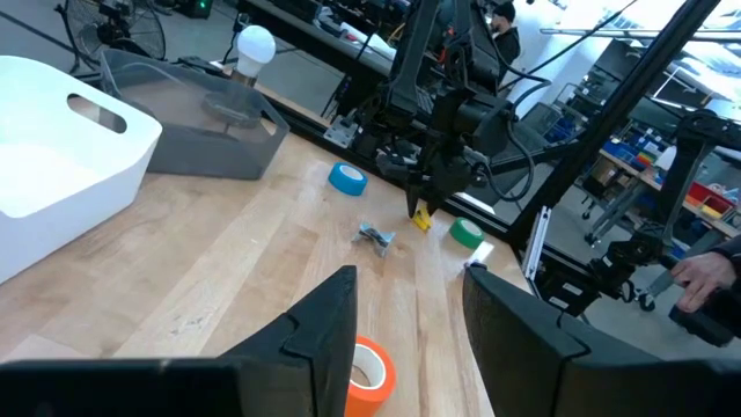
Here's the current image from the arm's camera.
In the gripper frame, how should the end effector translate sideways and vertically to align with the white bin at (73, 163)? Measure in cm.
30.3 to the left and 2.4 down

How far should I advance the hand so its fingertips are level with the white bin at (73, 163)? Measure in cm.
25.8

